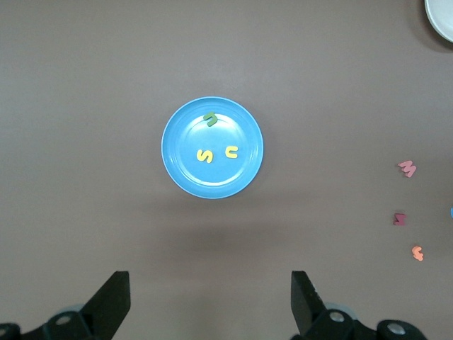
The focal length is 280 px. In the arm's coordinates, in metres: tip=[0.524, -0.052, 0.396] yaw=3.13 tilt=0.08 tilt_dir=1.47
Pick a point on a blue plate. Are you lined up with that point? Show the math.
Blue plate: pixel (213, 148)
Going straight down, the gripper lands at: (224, 170)
Error right in the image ~ -0.022 m
Error up in the image ~ 0.045 m
Image right, in the arm's axes = (cos(yaw), sin(yaw)) = (cos(3.13), sin(3.13)) = (-1.000, 0.012)
Image up, in the arm's axes = (-sin(yaw), cos(yaw)) = (-0.012, -1.000)
Move = error right * image right + error up * image up = -0.022 * (-1.000, 0.012) + 0.045 * (-0.012, -1.000) = (0.021, -0.045) m
New position = tip + move = (0.524, -0.052) + (0.021, -0.045) = (0.545, -0.097) m
Length of the move = sqrt(0.021**2 + (-0.045)**2) = 0.050 m
Lined up (within 0.02 m)? 0.050 >= 0.02, so no
